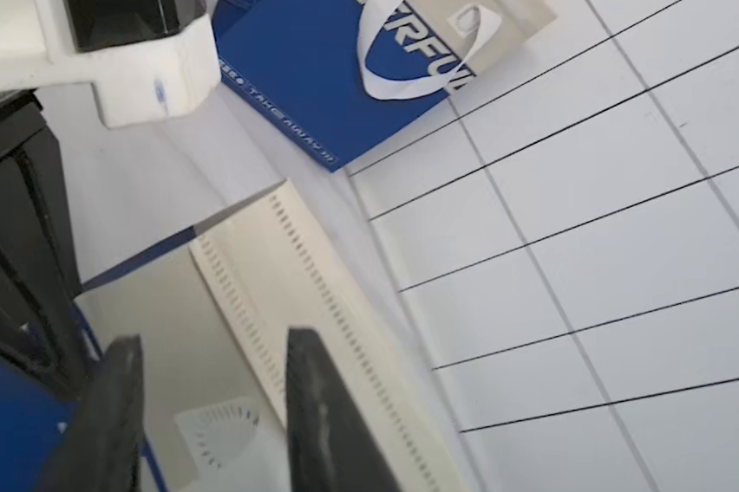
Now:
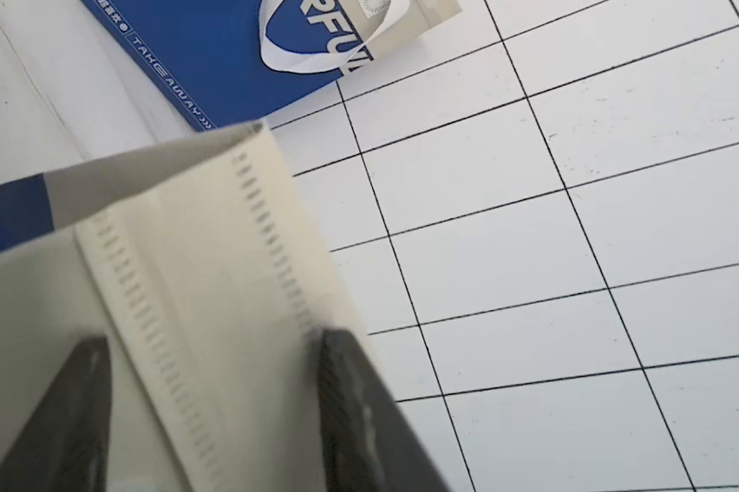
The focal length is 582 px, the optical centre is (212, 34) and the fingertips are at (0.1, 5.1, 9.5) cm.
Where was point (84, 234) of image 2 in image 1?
[194, 247]
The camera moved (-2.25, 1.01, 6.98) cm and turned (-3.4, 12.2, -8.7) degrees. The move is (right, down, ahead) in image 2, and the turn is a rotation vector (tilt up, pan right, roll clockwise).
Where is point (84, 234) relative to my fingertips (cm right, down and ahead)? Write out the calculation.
Match in image 1: (194, 247)
Lens distortion: small, but non-square pixels can throw off triangulation
Estimated depth: about 8.7 cm
Right of the camera: about -1.9 cm
Down from the camera: about 2.8 cm
From the fingertips = (right, down, depth) - fingertips = (-1.9, 2.8, 8.7) - (0.1, 5.1, 9.5) = (-2.0, -2.3, -0.8) cm
Between the fingers? no
